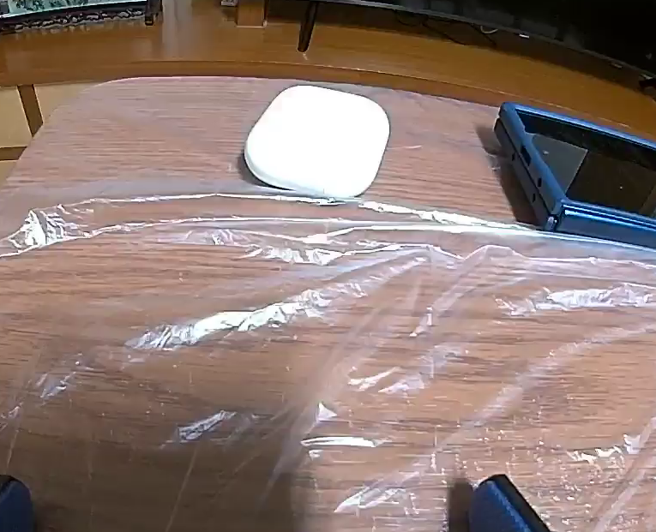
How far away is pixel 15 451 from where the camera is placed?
10.5 centimetres

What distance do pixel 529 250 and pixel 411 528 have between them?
0.348 feet

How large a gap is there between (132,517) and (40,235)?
0.329 ft

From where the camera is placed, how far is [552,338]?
0.15m

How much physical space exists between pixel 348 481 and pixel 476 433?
0.04 meters

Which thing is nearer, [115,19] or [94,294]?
[94,294]

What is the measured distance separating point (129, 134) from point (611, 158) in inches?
7.89

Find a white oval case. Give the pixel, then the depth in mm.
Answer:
(317, 143), 176 mm

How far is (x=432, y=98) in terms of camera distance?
24.2 cm

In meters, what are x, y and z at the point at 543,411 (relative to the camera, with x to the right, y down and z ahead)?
(0.060, 0.037, 0.132)

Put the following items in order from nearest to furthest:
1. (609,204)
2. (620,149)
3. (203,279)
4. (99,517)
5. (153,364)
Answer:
1. (99,517)
2. (153,364)
3. (203,279)
4. (609,204)
5. (620,149)

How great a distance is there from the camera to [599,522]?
11.1cm

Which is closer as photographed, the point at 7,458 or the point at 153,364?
the point at 7,458

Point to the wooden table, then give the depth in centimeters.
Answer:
(118,143), 19.1 centimeters

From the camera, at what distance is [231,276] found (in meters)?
0.15

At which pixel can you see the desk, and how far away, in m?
(170,126), 0.201 m

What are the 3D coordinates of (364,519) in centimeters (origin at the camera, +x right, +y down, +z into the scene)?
(1.0, 5.6, 10.7)

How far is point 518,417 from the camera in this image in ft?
0.43

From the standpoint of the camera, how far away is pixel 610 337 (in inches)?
6.05

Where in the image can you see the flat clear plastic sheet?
[341, 331]

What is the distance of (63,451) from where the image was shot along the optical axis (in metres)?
0.11
